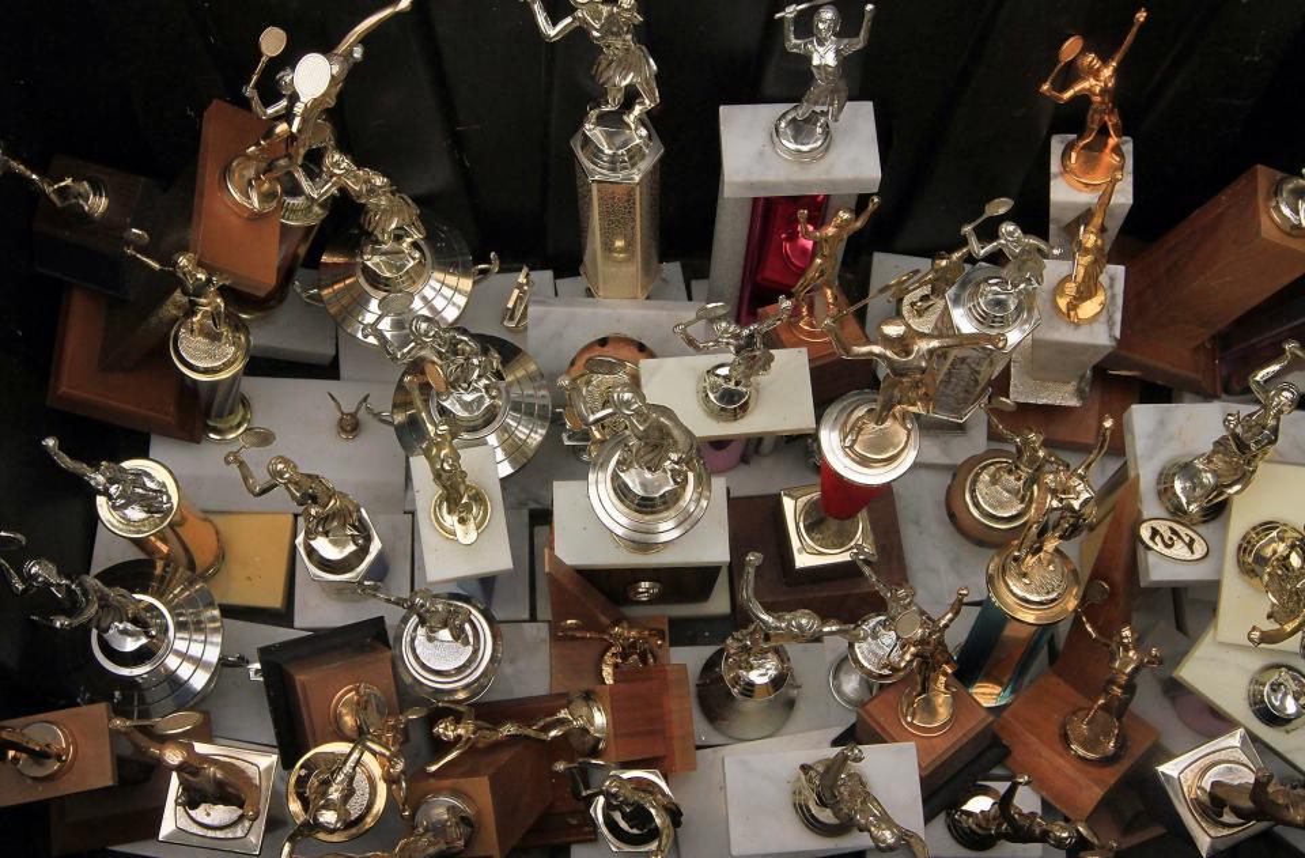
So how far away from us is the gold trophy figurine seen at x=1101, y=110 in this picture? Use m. Approx. 1.35m
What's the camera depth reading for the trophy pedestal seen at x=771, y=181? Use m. Approx. 1.32m
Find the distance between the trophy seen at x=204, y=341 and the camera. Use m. Approx. 1.37m
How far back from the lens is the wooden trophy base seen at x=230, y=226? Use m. Approx. 1.35m
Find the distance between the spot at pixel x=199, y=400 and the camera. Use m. Approx. 1.44m
